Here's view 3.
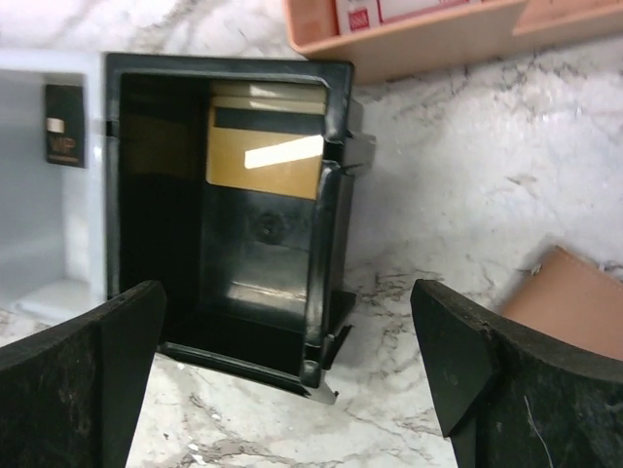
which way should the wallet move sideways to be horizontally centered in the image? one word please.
Left.
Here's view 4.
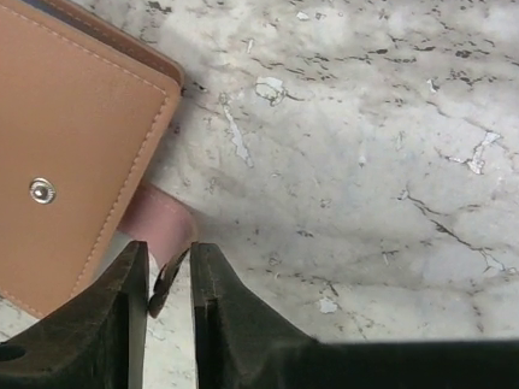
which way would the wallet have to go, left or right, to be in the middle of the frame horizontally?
Right.
